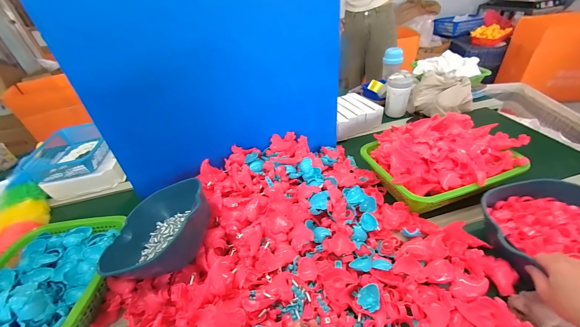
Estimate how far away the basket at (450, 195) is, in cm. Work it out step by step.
Opposite edges: (360, 147), (527, 171)
Actual span ≈ 45.5 cm
Span in pixels = √((527 − 360)² + (171 − 147)²) = 169 px
Focal length ≈ 250 px
Distance = focal length × actual span ÷ span in pixels = 250 × 45.5 ÷ 169 = 67.3 cm
